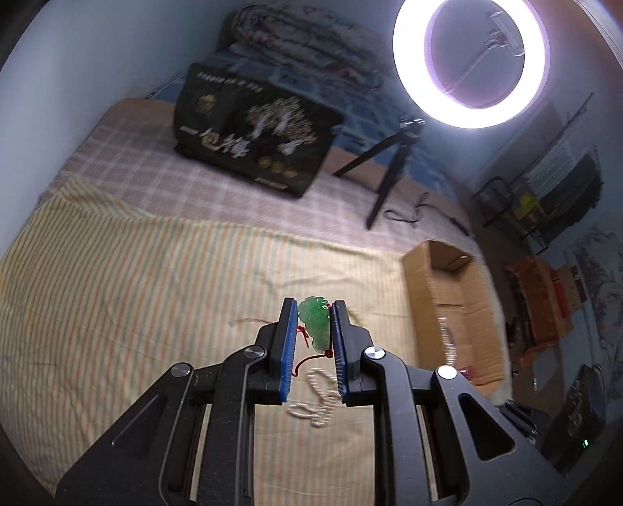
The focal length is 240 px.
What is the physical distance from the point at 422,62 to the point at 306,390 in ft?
1.322

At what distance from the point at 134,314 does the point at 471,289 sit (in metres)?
0.525

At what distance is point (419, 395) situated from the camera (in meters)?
0.062

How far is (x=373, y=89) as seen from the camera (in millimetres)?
884

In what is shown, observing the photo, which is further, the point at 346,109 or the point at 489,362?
the point at 346,109

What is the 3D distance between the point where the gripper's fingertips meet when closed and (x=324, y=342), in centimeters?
2.4

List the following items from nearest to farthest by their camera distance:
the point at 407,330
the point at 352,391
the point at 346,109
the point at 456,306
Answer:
the point at 352,391
the point at 407,330
the point at 456,306
the point at 346,109

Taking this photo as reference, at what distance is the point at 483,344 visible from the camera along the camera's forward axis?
32.6cm

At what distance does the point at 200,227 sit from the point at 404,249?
336 mm

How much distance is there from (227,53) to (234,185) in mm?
816

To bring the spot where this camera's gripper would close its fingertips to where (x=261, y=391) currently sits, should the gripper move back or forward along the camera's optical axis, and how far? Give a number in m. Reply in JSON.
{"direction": "back", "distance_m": 0.068}

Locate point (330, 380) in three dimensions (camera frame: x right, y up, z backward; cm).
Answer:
(2.0, -14.9, -23.5)

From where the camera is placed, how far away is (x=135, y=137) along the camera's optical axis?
28.9 cm

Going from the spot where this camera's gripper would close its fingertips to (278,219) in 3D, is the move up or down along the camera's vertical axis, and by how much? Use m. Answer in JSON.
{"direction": "up", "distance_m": 0.071}

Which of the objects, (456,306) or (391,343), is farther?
(456,306)

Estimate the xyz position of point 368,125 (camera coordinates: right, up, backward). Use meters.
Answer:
(0.190, 0.408, -0.730)

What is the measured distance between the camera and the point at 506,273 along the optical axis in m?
1.366

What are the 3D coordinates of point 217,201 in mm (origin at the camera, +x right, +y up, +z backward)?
(-127, 59, -299)

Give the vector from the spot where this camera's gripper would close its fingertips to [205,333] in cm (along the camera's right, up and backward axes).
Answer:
(-10.6, -5.2, -8.0)

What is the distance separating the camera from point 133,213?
0.757ft

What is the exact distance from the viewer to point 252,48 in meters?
0.693

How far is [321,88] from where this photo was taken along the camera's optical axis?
0.770 metres

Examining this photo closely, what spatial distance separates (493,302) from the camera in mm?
453

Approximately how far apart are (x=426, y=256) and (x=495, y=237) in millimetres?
1882

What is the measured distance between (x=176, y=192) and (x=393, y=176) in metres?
0.322

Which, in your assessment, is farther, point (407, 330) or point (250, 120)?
point (407, 330)

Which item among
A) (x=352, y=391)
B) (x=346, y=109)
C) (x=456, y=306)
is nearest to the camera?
(x=352, y=391)
